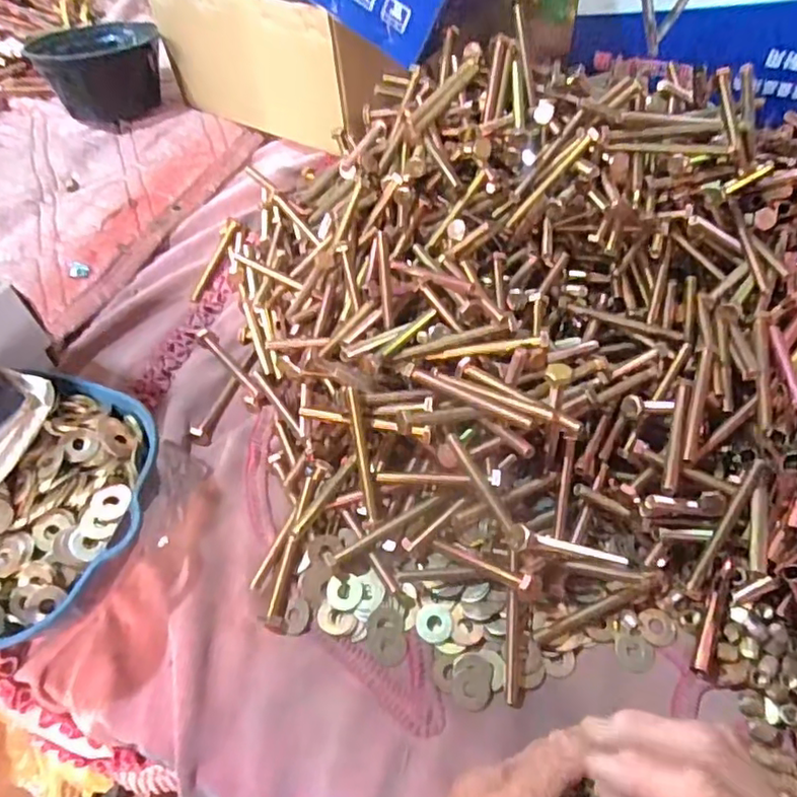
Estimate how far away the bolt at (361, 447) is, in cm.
45.4
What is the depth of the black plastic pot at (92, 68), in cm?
79.2
